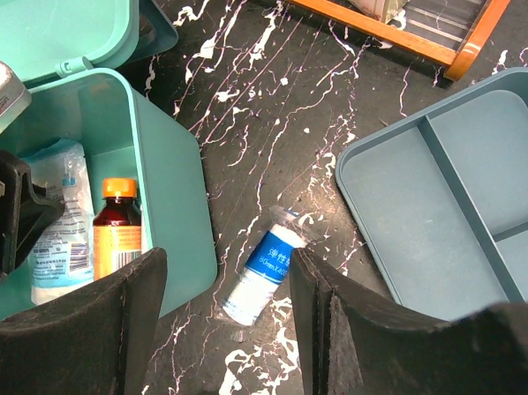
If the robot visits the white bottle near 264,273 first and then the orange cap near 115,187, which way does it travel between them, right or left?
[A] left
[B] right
A
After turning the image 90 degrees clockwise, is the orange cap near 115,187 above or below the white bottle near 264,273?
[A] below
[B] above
B
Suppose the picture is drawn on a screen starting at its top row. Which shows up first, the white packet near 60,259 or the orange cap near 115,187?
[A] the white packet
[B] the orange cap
B
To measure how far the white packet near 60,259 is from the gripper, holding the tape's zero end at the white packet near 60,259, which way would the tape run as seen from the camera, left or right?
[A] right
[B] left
A
